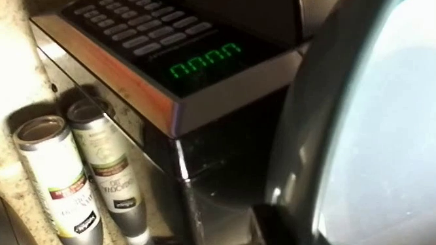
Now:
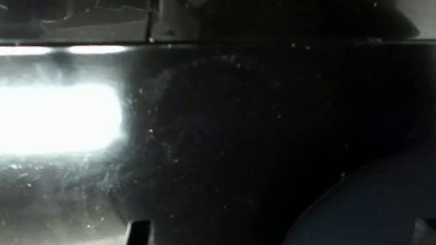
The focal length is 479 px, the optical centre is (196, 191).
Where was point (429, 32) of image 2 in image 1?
out of view
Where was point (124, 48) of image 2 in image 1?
hidden
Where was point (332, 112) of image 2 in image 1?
hidden
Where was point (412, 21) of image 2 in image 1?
out of view
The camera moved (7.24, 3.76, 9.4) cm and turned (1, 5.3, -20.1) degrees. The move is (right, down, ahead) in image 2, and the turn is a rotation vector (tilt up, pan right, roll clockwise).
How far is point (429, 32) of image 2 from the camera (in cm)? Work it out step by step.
Same point in image 1: out of view, so can't triangulate
Depth by eye ≈ 24.0 cm
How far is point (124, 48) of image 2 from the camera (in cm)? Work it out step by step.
Same point in image 1: hidden, so can't triangulate
Depth by eye ≈ 18.0 cm
